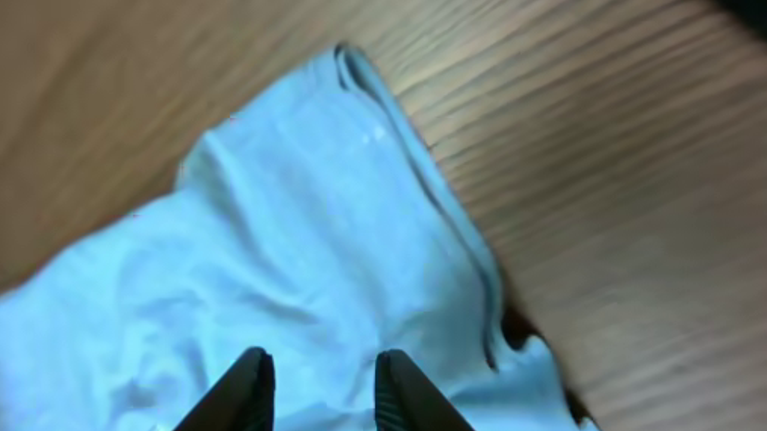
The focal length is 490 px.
sideways offset of the cloth near [307, 254] from fingertips:
Left by 8 mm
